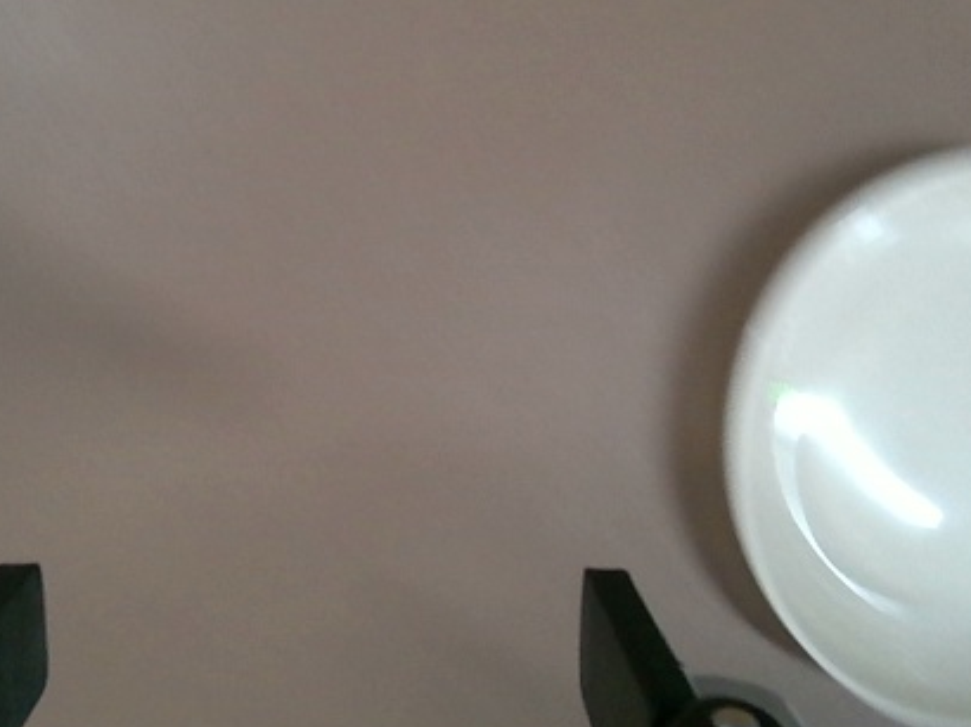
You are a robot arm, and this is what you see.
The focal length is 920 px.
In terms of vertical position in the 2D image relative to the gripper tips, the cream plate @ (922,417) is further up.
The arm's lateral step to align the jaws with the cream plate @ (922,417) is 20.0cm right.
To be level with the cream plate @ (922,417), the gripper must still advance 15.0cm.
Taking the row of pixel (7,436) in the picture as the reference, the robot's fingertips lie below it.
